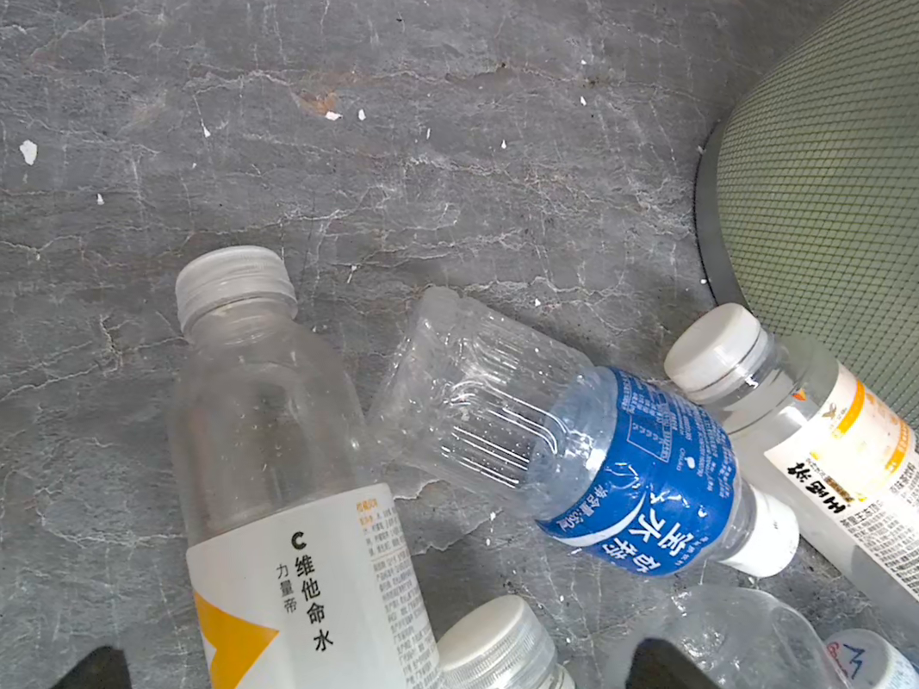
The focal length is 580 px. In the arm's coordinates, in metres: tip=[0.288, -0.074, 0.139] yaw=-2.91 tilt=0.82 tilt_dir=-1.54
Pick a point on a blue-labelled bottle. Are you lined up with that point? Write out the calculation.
Blue-labelled bottle: at (548, 431)
Going straight down, the gripper lands at: (331, 644)
Gap right in the image: about 0.071 m
Gap up in the image: about 0.056 m
Image right, in the arm's axes = (cos(yaw), sin(yaw)) = (cos(-2.91), sin(-2.91)) = (-0.973, -0.230)
Image up, in the arm's axes = (-sin(yaw), cos(yaw)) = (0.230, -0.973)
Move = gap right * image right + gap up * image up = 0.071 * (-0.973, -0.230) + 0.056 * (0.230, -0.973) = (-0.056, -0.071) m
New position = tip + move = (0.288, -0.074) + (-0.056, -0.071) = (0.232, -0.145) m
Length of the move = sqrt((-0.056)^2 + (-0.071)^2) = 0.090 m
Lined up (within 0.02 m)? 0.090 >= 0.02, so no
